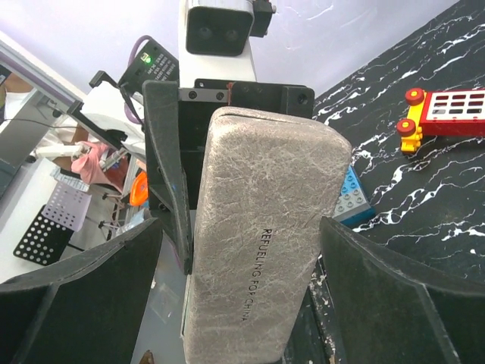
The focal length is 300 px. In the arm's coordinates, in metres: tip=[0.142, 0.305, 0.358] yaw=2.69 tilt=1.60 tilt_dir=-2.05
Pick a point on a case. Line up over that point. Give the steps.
Case: pixel (266, 250)
Where the gripper would land: (239, 224)
Offset right in the image ≈ 0.005 m
Offset up in the image ≈ -0.009 m
Image right, in the arm's axes = (cos(yaw), sin(yaw)) = (cos(2.69), sin(2.69)) = (-0.900, 0.436)
Image up, in the arm's axes = (-sin(yaw), cos(yaw)) = (-0.436, -0.900)
Move = offset right × image right + offset up × image up = 0.005 × (-0.900, 0.436) + (-0.009) × (-0.436, -0.900) = (-0.001, 0.010) m
Target = tip + move = (0.142, 0.305) + (-0.001, 0.010) = (0.141, 0.315) m
Length of the move = √((-0.001)² + 0.010²) = 0.010 m
Already lined up (within 0.02 m)? 0.010 < 0.02, so yes
